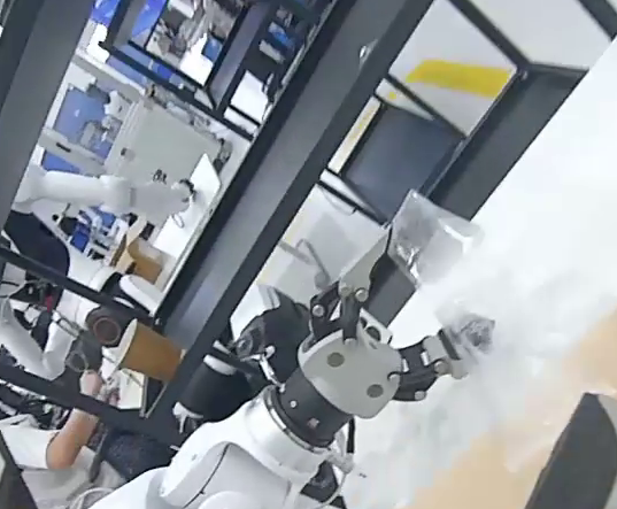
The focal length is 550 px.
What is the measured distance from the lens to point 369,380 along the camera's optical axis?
15.44 inches

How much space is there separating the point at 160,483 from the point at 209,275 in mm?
456

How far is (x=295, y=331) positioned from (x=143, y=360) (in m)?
0.393

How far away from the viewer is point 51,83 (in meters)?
0.823

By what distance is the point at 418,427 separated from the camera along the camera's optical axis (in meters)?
0.494

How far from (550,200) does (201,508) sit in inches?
16.01

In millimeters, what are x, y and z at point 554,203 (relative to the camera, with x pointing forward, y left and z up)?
(518, -220, 40)

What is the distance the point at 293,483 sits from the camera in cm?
40.4

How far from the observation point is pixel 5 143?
2.314ft

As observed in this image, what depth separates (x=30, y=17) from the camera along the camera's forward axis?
2.000ft

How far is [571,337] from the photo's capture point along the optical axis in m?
0.418

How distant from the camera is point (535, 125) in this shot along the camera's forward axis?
0.980 m

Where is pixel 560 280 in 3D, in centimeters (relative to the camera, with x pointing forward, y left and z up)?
(46.0, -20.5, -2.6)

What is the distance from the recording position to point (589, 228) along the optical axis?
46.6 centimetres

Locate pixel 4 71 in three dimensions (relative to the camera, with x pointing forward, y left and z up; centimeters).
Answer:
(61.7, 31.5, 18.3)
